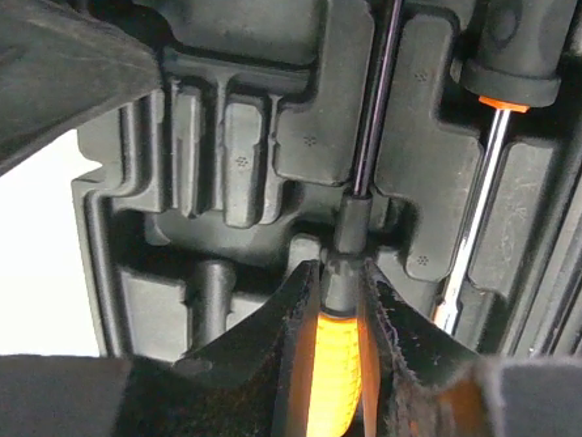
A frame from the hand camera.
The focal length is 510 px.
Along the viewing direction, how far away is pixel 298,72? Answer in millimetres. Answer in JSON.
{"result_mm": 141}
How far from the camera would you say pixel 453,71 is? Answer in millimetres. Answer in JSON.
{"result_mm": 133}
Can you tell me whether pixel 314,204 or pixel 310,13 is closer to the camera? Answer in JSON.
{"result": "pixel 310,13"}
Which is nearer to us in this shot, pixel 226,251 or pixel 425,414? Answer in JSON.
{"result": "pixel 425,414"}
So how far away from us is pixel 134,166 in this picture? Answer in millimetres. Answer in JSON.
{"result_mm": 153}
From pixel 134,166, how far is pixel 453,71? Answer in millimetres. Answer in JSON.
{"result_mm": 94}
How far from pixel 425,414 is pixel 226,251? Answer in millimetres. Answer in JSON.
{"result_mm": 140}
